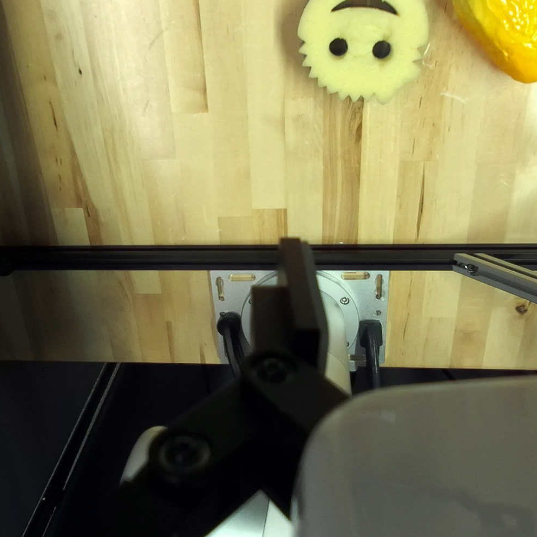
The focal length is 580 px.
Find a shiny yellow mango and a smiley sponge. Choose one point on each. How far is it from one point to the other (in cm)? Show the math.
Shiny yellow mango: pixel (508, 9), depth ≈ 42.8 cm
Smiley sponge: pixel (363, 17), depth ≈ 45.2 cm
Offset across the image ≈ 10.2 cm
Depth offset = 45.2 - 42.8 = 2.4 cm
Straight-line distance = sqrt(offset across the image^2 + depth offset^2) = sqrt(10.2^2 + 2.4^2) = 10.5 cm
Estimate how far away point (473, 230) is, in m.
0.563
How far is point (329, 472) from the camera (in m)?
0.070
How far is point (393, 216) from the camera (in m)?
0.566
